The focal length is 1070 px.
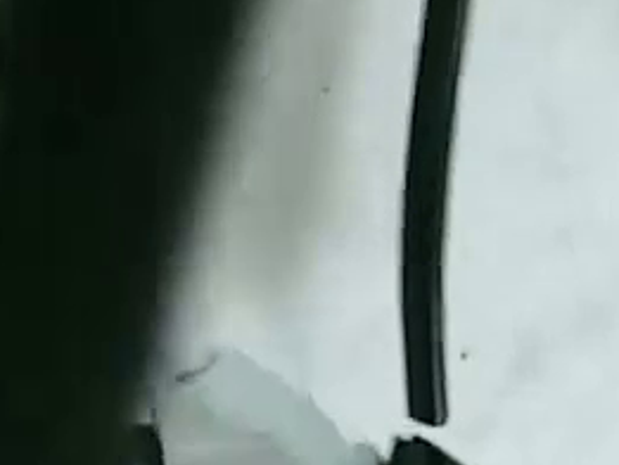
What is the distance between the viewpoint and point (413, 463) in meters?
0.122

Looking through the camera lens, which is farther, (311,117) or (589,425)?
(589,425)

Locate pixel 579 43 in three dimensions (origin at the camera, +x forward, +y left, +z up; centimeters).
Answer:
(13.0, -3.1, 2.1)

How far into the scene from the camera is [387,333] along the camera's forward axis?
147 mm

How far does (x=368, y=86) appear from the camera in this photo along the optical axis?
0.131m

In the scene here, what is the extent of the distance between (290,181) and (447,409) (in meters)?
0.040

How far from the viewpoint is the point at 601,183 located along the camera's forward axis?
0.137 m

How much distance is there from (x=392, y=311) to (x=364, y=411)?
0.055 feet

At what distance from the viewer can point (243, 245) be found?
140mm

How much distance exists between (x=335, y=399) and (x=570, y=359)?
0.106 ft

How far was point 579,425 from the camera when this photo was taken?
0.154 m

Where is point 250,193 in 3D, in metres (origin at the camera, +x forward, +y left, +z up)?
(0.137, 0.008, 0.005)

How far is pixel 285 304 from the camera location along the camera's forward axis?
0.474 feet

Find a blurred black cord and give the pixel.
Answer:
[103,129]

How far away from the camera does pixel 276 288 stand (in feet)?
0.470
